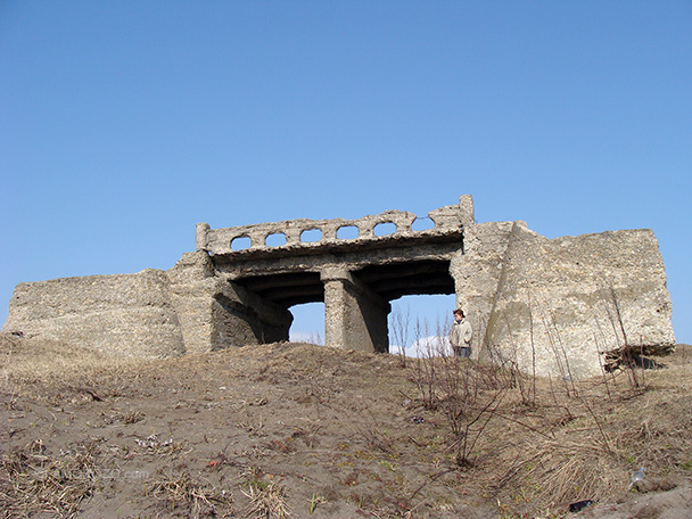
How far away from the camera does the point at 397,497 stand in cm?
492

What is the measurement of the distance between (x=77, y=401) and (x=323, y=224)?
241 inches

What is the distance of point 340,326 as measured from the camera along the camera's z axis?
37.4 ft

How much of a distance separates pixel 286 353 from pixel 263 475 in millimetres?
4177

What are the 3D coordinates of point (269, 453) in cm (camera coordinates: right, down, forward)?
(-67, 170, 552)

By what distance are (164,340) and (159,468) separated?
6.58 meters

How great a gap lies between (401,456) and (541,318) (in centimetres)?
497

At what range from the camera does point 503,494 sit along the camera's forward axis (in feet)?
16.5

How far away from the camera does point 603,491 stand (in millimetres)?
4762

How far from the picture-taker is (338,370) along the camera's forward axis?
328 inches

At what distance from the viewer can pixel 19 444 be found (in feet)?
17.7

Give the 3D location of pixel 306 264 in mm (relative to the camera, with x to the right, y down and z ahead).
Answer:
(-746, 97, 12008)

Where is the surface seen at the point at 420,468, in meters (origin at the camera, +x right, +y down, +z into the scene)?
(0.64, 1.80, 5.43)

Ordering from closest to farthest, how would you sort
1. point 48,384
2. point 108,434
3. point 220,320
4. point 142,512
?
1. point 142,512
2. point 108,434
3. point 48,384
4. point 220,320

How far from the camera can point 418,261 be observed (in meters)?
11.6

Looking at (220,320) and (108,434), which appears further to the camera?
(220,320)

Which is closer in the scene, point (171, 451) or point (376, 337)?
point (171, 451)

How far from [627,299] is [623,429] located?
4.43 meters

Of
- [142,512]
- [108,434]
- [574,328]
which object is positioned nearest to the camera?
[142,512]

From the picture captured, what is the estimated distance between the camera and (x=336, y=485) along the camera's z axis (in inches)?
198

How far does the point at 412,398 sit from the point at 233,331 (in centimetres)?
621

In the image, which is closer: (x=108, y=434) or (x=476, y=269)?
(x=108, y=434)

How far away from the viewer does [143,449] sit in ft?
18.0
